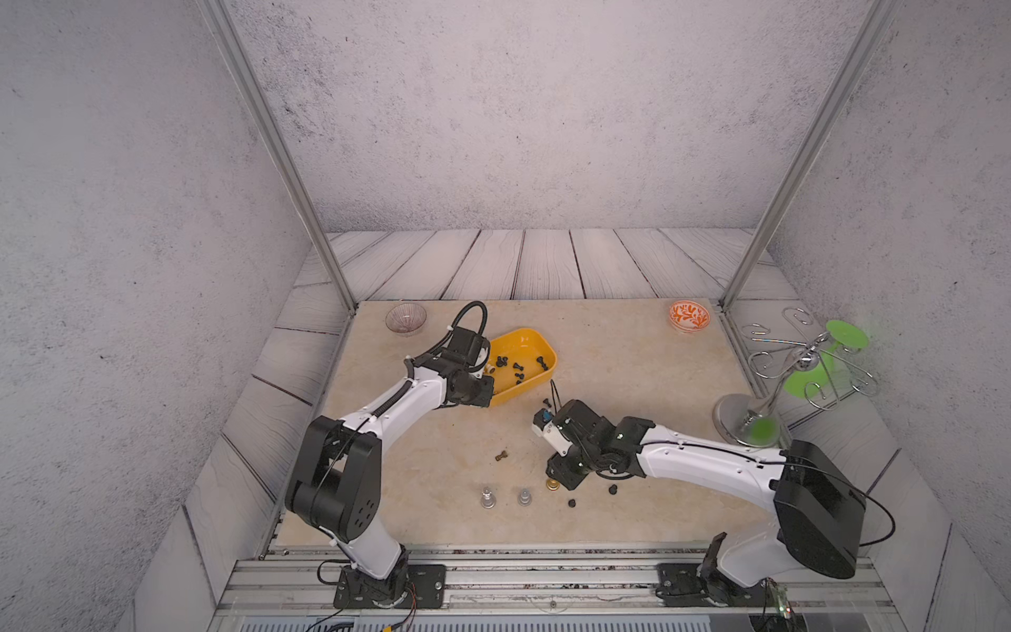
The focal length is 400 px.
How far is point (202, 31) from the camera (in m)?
0.70
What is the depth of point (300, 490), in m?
0.47
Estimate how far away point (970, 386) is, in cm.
59.8
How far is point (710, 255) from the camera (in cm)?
115.0
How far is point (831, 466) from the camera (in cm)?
46.2
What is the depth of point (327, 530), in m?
0.46
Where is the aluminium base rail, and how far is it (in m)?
(561, 579), 0.759 m
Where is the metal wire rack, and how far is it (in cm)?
(801, 351), 75.4 cm
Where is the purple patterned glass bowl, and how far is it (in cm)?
(405, 317), 116.7 cm
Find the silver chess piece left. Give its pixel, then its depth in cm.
(487, 502), 83.7 cm
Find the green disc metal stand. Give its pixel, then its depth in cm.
(811, 380), 69.8 cm
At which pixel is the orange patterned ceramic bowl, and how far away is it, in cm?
(689, 317), 116.6 cm
